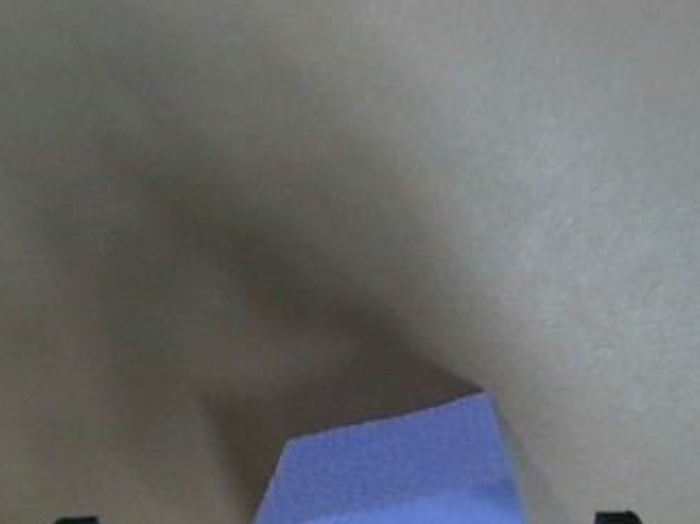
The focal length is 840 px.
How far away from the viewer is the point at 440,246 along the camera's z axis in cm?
22.7

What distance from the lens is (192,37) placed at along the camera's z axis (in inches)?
8.85

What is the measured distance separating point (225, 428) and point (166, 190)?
0.068 metres

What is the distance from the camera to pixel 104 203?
9.15 inches

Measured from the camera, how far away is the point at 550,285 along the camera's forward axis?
226 mm

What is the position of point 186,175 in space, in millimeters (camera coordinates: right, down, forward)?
(-44, -24, 230)

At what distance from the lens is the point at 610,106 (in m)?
0.219

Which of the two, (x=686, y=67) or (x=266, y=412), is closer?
(x=686, y=67)

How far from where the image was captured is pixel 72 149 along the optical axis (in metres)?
0.231

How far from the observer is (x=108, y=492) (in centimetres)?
24.3

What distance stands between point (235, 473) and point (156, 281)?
0.191ft

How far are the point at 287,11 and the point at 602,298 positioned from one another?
0.378 feet

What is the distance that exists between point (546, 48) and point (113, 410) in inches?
6.12

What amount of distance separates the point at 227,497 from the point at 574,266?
4.58 inches

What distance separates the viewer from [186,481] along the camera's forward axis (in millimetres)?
241

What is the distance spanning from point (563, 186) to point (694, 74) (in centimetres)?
4.6

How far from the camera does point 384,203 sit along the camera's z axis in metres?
0.227

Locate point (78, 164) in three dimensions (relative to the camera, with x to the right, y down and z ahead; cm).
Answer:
(-7.4, -2.7, 23.1)

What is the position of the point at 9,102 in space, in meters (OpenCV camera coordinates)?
(-0.092, -0.044, 0.231)
